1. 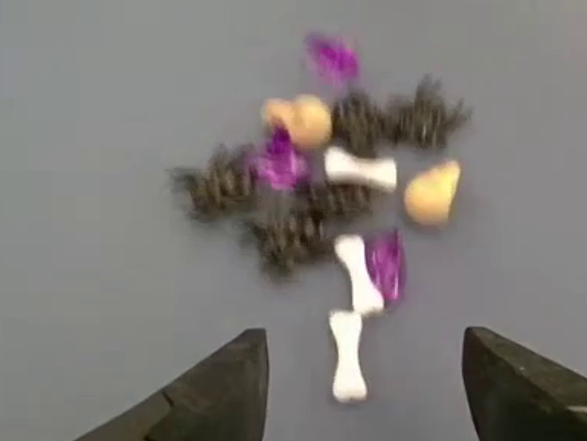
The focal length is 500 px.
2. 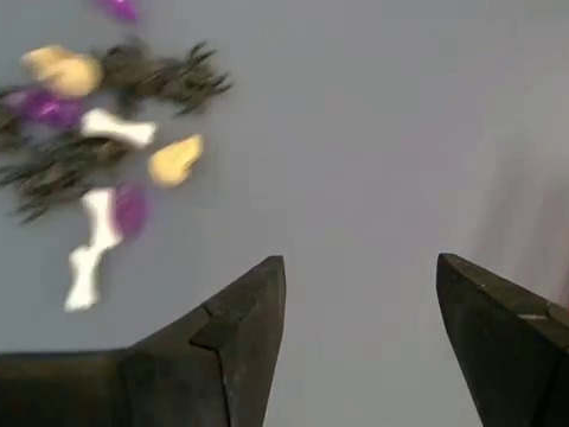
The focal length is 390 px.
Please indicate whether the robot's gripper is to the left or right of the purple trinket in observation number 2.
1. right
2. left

1

